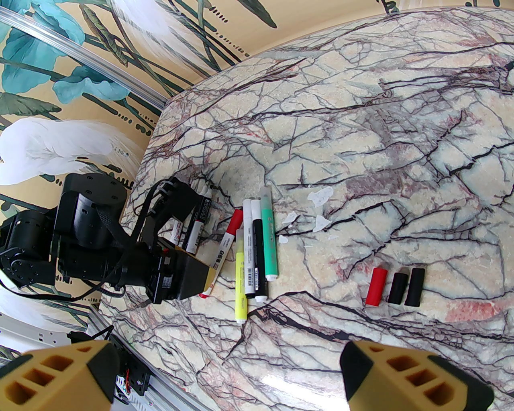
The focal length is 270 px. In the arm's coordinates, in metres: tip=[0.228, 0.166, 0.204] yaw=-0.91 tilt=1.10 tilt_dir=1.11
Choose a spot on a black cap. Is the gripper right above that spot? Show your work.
Black cap: pixel (398, 285)
Where the gripper would land: (367, 323)
Gap right in the picture ~ 0.038 m
Gap up in the picture ~ 0.031 m
Picture right, in the arm's axes = (cos(yaw), sin(yaw)) = (cos(-0.91), sin(-0.91)) = (0.614, -0.790)
Picture up, in the arm's axes = (-sin(yaw), cos(yaw)) = (0.790, 0.614)
Move = gap right * picture right + gap up * picture up = 0.038 * (0.614, -0.790) + 0.031 * (0.790, 0.614) = (0.048, -0.011) m
New position = tip + move = (0.228, 0.166) + (0.048, -0.011) = (0.276, 0.155) m
Length of the move = sqrt(0.048**2 + (-0.011)**2) = 0.049 m
Lined up (within 0.02 m)? 0.049 >= 0.02, so no
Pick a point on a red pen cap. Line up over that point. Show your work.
Red pen cap: pixel (379, 276)
Where the gripper would land: (367, 323)
Gap right in the picture ~ 0.019 m
Gap up in the picture ~ 0.046 m
Picture right, in the arm's axes = (cos(yaw), sin(yaw)) = (cos(-0.91), sin(-0.91)) = (0.614, -0.790)
Picture up, in the arm's axes = (-sin(yaw), cos(yaw)) = (0.790, 0.614)
Move = gap right * picture right + gap up * picture up = 0.019 * (0.614, -0.790) + 0.046 * (0.790, 0.614) = (0.048, 0.013) m
New position = tip + move = (0.228, 0.166) + (0.048, 0.013) = (0.276, 0.179) m
Length of the move = sqrt(0.048**2 + 0.013**2) = 0.050 m
Already lined up (within 0.02 m)? 0.050 >= 0.02, so no
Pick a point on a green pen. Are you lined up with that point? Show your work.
Green pen: pixel (266, 208)
Where the gripper would land: (367, 323)
Gap right in the picture ~ -0.116 m
Gap up in the picture ~ 0.166 m
Picture right, in the arm's axes = (cos(yaw), sin(yaw)) = (cos(-0.91), sin(-0.91)) = (0.614, -0.790)
Picture up, in the arm's axes = (-sin(yaw), cos(yaw)) = (0.790, 0.614)
Move = gap right * picture right + gap up * picture up = -0.116 * (0.614, -0.790) + 0.166 * (0.790, 0.614) = (0.060, 0.194) m
New position = tip + move = (0.228, 0.166) + (0.060, 0.194) = (0.288, 0.360) m
Length of the move = sqrt(0.060**2 + 0.194**2) = 0.203 m
Lined up (within 0.02 m)? 0.203 >= 0.02, so no
